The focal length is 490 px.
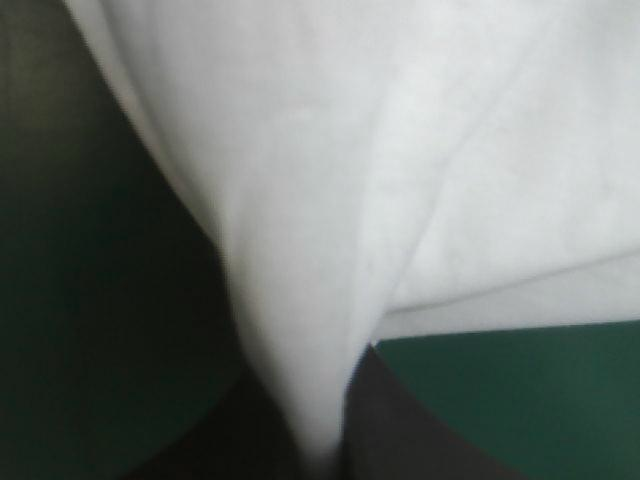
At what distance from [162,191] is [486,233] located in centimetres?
6.8

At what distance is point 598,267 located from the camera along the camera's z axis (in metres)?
0.11

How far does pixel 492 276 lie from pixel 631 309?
1.65 inches

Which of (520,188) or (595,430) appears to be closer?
(520,188)

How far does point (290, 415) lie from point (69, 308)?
0.06m

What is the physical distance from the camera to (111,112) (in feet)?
0.31

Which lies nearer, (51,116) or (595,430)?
(51,116)

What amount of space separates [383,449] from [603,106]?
0.262 ft

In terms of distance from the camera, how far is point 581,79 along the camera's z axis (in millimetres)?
99

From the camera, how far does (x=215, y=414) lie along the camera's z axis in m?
0.07

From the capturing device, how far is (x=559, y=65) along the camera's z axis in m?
0.10

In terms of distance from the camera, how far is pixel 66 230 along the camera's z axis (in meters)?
0.10

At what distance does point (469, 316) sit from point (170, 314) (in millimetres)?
70

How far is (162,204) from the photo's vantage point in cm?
10.2

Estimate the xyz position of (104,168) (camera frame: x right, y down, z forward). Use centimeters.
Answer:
(-4.1, -0.9, 9.8)

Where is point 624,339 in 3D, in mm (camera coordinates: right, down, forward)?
(78, 31, 127)

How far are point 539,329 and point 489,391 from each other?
0.071 feet

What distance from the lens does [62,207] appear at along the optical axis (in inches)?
3.95

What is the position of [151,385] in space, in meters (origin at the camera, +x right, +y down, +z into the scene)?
(-0.040, 0.042, 0.122)

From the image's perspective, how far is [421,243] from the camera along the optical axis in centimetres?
10.4

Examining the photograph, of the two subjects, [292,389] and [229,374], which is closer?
[292,389]
